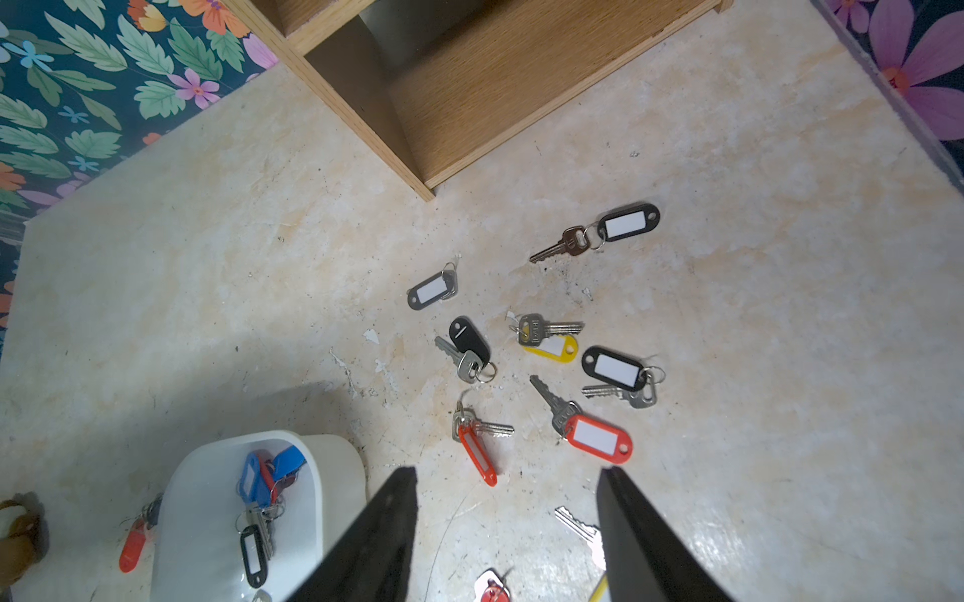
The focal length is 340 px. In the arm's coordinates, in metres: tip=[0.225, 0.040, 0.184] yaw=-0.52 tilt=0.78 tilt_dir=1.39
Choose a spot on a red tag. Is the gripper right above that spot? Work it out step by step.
Red tag: at (590, 435)
Spot straight below the gripper: (572, 428)
Error right in the image ≈ 0.013 m
Error up in the image ≈ -0.004 m
Image right, in the arm's axes = (cos(yaw), sin(yaw)) = (cos(-0.52), sin(-0.52)) = (0.868, -0.497)
Image up, in the arm's axes = (-sin(yaw), cos(yaw)) = (0.497, 0.868)
Move = error right × image right + error up × image up = 0.013 × (0.868, -0.497) + (-0.004) × (0.497, 0.868) = (0.009, -0.010) m
New position = tip + move = (0.225, 0.040) + (0.009, -0.010) = (0.234, 0.030) m
Length of the move = √(0.009² + (-0.010)²) = 0.013 m
Lined up (within 0.02 m)? 0.013 < 0.02, so yes
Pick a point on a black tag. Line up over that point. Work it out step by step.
Black tag: at (463, 333)
Spot straight below the gripper: (572, 428)
Error right in the image ≈ -0.091 m
Error up in the image ≈ 0.072 m
Image right, in the arm's axes = (cos(yaw), sin(yaw)) = (cos(-0.52), sin(-0.52)) = (0.868, -0.497)
Image up, in the arm's axes = (-sin(yaw), cos(yaw)) = (0.497, 0.868)
Move = error right × image right + error up × image up = -0.091 × (0.868, -0.497) + 0.072 × (0.497, 0.868) = (-0.043, 0.108) m
New position = tip + move = (0.225, 0.040) + (-0.043, 0.108) = (0.182, 0.148) m
Length of the move = √((-0.043)² + 0.108²) = 0.116 m
Lined up before the move (within 0.02 m)? 0.116 ≥ 0.02, so no
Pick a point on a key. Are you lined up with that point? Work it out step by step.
Key: at (574, 243)
Spot straight below the gripper: (572, 428)
Error right in the image ≈ 0.009 m
Error up in the image ≈ 0.140 m
Image right, in the arm's axes = (cos(yaw), sin(yaw)) = (cos(-0.52), sin(-0.52)) = (0.868, -0.497)
Image up, in the arm's axes = (-sin(yaw), cos(yaw)) = (0.497, 0.868)
Move = error right × image right + error up × image up = 0.009 × (0.868, -0.497) + 0.140 × (0.497, 0.868) = (0.077, 0.117) m
New position = tip + move = (0.225, 0.040) + (0.077, 0.117) = (0.302, 0.157) m
Length of the move = √(0.077² + 0.117²) = 0.140 m
Lined up (within 0.02 m)? 0.140 ≥ 0.02, so no
